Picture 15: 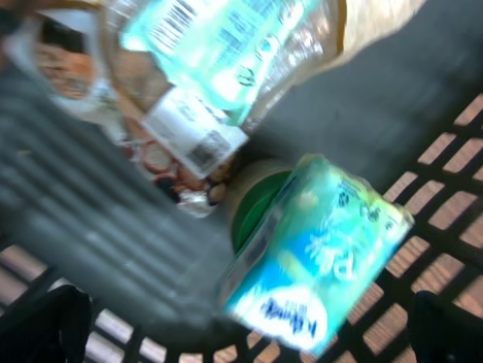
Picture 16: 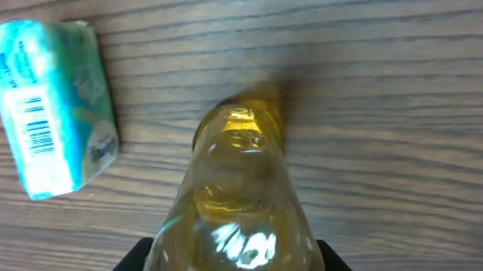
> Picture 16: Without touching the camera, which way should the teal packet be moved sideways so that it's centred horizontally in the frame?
Right
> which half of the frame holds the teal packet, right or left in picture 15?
Right
